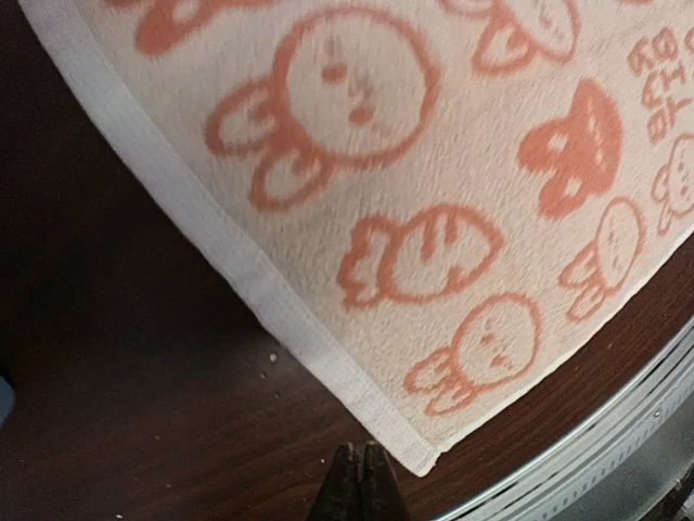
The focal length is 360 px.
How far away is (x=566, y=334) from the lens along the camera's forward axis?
15.8 centimetres

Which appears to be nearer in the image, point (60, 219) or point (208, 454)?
point (60, 219)

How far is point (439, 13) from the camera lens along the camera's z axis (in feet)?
0.31

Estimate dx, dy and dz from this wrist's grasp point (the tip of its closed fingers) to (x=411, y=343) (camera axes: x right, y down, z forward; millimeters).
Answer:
(20, -26, 42)

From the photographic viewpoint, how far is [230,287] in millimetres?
110

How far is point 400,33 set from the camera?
0.09 metres

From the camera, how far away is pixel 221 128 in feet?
0.30

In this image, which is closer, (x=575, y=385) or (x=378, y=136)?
(x=378, y=136)

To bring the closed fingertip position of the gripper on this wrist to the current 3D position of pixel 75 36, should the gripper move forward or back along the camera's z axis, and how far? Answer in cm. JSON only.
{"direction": "back", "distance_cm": 2.4}

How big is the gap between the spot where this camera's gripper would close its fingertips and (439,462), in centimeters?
9.9

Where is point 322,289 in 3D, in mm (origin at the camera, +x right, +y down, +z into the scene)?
(-11, 6, 118)

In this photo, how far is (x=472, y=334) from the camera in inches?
5.56

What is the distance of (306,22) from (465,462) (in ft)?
0.69

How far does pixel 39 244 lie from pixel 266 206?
0.260ft

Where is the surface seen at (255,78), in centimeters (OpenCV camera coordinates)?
(-2.8, -5.4, 9.0)

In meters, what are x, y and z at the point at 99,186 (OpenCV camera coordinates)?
(-0.077, -0.025, 0.089)

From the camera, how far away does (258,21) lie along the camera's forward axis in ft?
0.28

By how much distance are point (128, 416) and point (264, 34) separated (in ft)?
0.47

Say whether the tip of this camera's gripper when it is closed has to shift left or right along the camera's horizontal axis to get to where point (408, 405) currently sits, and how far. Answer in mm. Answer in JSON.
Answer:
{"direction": "right", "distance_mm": 21}

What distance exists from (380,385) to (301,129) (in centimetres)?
9.7

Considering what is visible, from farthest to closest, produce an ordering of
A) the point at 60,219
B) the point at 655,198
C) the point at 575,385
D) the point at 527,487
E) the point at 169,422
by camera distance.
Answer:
the point at 527,487 > the point at 575,385 > the point at 655,198 > the point at 169,422 > the point at 60,219

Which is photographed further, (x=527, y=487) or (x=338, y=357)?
(x=527, y=487)

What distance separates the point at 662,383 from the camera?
0.22 meters

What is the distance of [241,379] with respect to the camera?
0.12 meters

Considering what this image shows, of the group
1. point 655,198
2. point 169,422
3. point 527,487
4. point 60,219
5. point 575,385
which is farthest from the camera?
point 527,487
